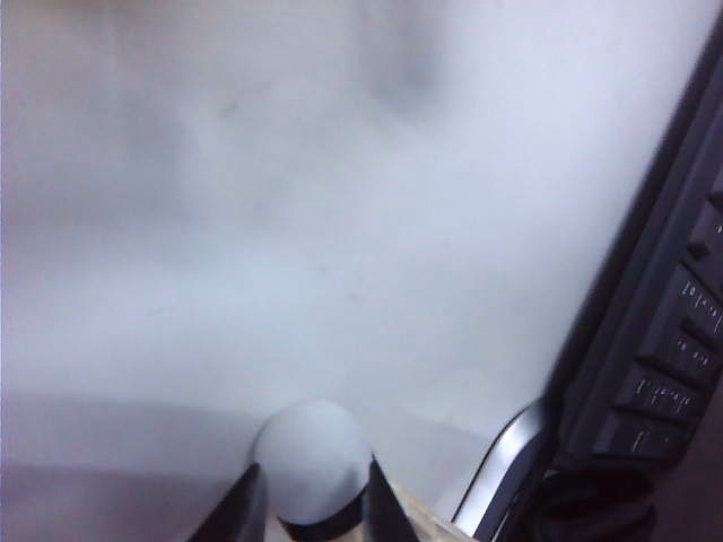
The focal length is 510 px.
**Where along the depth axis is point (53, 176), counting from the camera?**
8.3 centimetres or so.

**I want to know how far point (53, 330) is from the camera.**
Estimated at 9.0 centimetres.

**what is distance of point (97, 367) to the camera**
It's 9.6 centimetres away.

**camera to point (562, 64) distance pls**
Point (562, 64) sits about 14.9 centimetres away.

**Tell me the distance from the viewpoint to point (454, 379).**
16.6 centimetres from the camera.

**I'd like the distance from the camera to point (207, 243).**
I'd say 10.2 centimetres.

